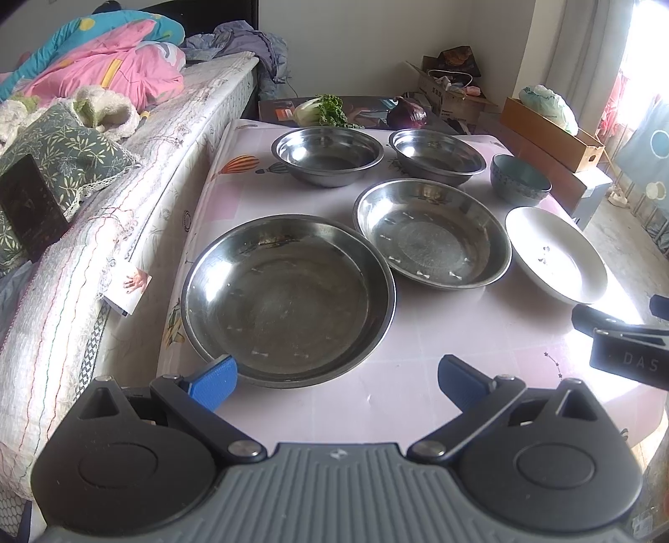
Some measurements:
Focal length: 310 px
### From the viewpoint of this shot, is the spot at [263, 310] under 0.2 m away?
No.

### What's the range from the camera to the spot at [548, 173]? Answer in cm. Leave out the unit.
90.4

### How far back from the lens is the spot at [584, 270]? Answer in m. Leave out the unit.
0.359

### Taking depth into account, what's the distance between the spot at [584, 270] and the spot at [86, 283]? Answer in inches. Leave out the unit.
24.8

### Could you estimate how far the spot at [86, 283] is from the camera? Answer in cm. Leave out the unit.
23.5

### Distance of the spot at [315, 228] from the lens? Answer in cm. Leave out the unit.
33.5

